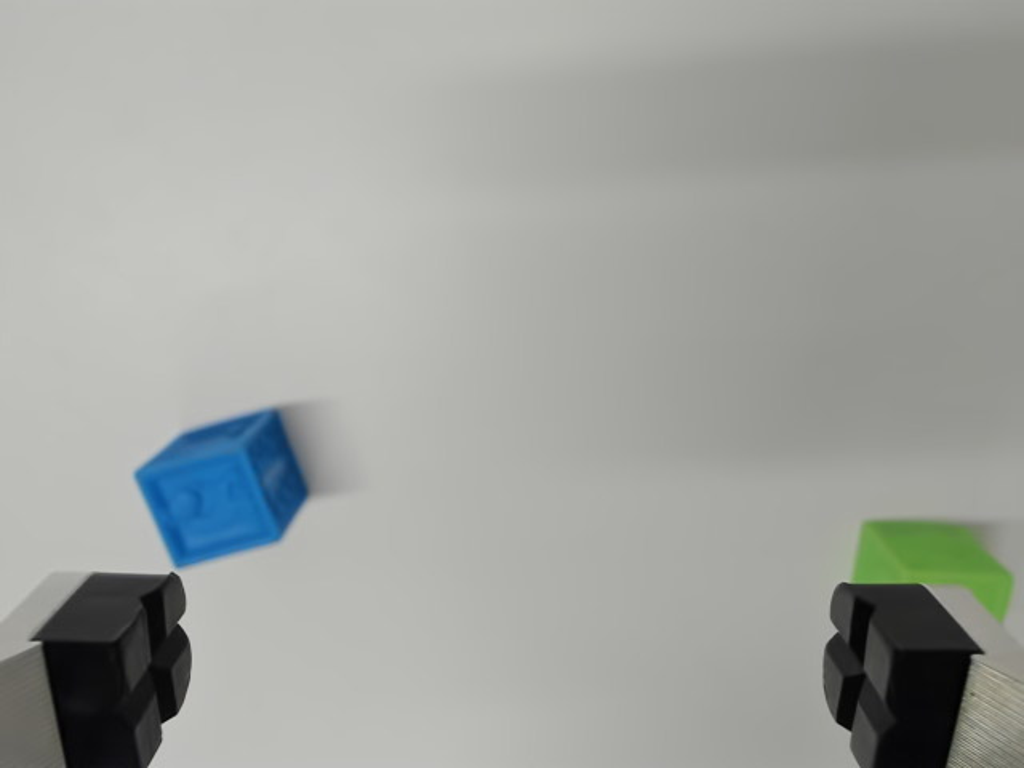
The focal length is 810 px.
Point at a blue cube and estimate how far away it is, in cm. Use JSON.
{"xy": [224, 488], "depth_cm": 38.7}
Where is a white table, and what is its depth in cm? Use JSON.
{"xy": [608, 320], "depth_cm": 40.8}
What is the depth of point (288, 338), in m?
0.415
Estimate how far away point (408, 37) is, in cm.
37.2
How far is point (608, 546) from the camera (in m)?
0.445
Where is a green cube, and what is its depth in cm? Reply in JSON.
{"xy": [928, 562], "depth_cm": 39.1}
